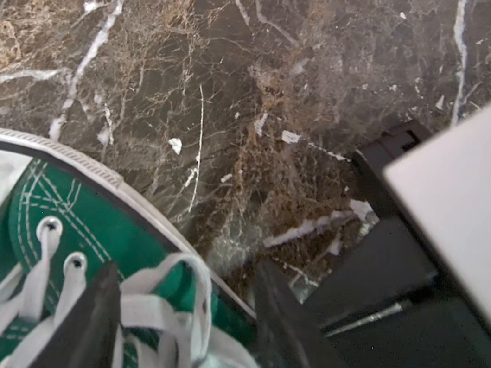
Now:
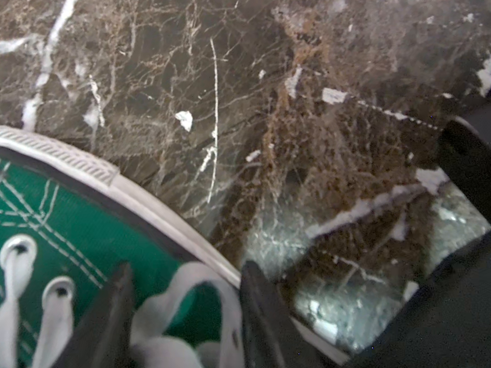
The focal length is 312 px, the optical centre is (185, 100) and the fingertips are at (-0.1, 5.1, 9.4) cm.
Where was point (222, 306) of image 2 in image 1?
[196, 280]
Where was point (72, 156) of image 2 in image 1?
[90, 164]
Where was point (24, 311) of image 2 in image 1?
[51, 272]
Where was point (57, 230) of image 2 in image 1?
[78, 216]
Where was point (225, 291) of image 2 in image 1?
[200, 269]
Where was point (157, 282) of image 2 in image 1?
[149, 262]
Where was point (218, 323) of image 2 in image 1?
[192, 295]
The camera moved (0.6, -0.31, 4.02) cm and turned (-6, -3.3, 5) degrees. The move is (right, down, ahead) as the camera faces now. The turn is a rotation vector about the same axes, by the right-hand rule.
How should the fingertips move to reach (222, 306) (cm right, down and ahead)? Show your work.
Match in image 1: (196, 280)
Lens distortion: small
With the camera's turn undone = (196, 280) rotated by (6, 3.3, -5) degrees = (227, 237)
Disparity in y = 237 - 306 = -69 px
Pixels from centre = 237 - 100 = 137 px
Depth = (focal length × move down - pixels from centre × move ahead) / disparity = (312 × (-0.31) - 137 × 4.02) / (-69) = (-96.72 - 550.74) / (-69) = -647.46 / (-69) = 9.4 cm
Right of the camera ≈ 1.1 cm
Down from the camera ≈ 5.8 cm
From the fingertips = (right, down, depth) - fingertips = (1.1, 5.8, 9.4) - (-0.1, 5.1, 9.4) = (1.2, 0.7, 0.0) cm
Between the fingers? yes
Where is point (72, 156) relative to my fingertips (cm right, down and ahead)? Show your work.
Match in image 1: (90, 164)
Lens distortion: small
With the camera's turn undone = (90, 164) rotated by (6, 3.3, -5) degrees = (115, 137)
Disparity in x = 115 - 72 = 43 px
Pixels from centre = 115 - 185 = -70 px
Depth = (focal length × move right - pixels from centre × move ahead) / disparity = (312 × 0.6 - (-70) × 4.02) / 43 = (187.2 - (-281.4)) / 43 = 468.6 / 43 = 10.9 cm
Right of the camera ≈ -3.9 cm
Down from the camera ≈ 1.8 cm
From the fingertips = (right, down, depth) - fingertips = (-3.9, 1.8, 10.9) - (-0.1, 5.1, 9.4) = (-3.8, -3.3, 1.5) cm
Between the fingers? no
